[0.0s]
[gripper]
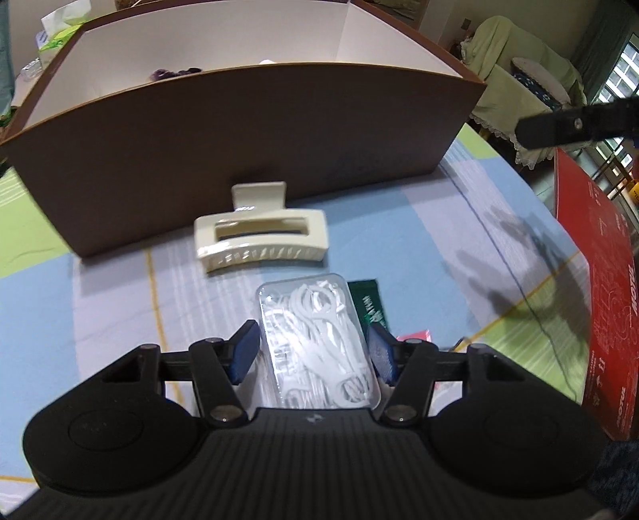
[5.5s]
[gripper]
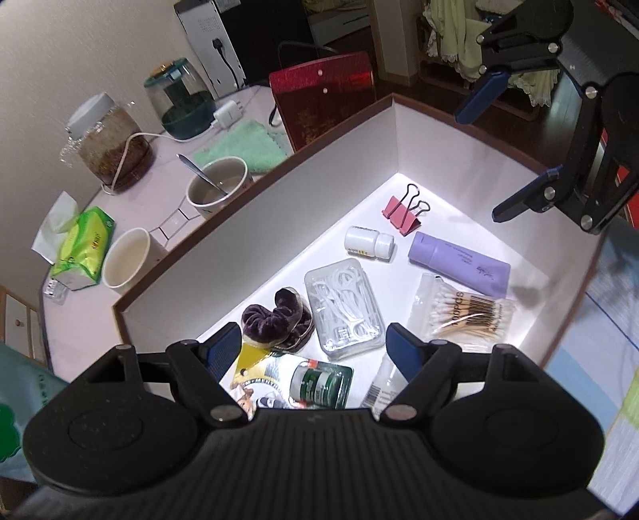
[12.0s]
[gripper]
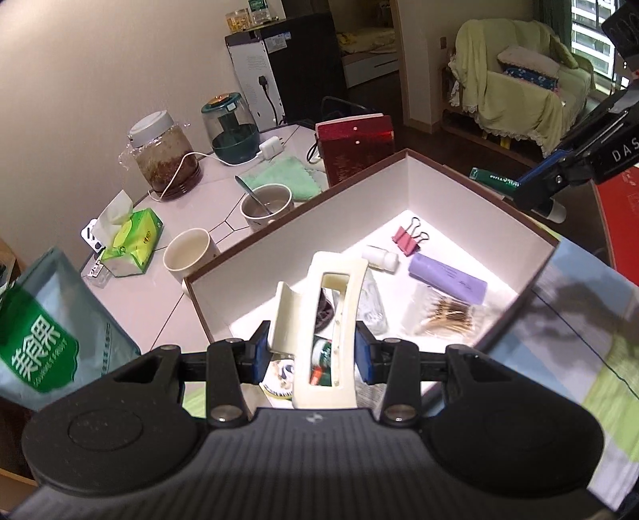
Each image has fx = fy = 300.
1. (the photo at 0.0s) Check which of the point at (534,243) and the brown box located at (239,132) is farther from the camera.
It would be the point at (534,243).
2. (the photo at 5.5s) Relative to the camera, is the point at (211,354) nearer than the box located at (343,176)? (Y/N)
Y
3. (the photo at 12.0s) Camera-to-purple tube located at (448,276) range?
About 35.4 cm.
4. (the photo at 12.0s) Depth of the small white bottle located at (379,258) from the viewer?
It's roughly 39.3 cm from the lens.
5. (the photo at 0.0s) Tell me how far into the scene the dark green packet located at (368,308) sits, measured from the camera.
Around 19.4 cm.
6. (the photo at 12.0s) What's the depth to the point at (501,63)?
Estimated at 139.9 cm.
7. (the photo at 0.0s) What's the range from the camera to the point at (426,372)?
Maybe 8.0 cm.
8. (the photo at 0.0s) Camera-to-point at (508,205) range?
29.4 cm, roughly.
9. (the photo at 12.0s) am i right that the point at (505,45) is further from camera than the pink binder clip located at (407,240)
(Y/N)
Y
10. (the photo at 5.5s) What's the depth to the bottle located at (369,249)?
The camera is 29.5 cm from the bottle located at (369,249).
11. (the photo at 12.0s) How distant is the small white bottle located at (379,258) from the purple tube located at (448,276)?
Straight line: 9.5 cm.
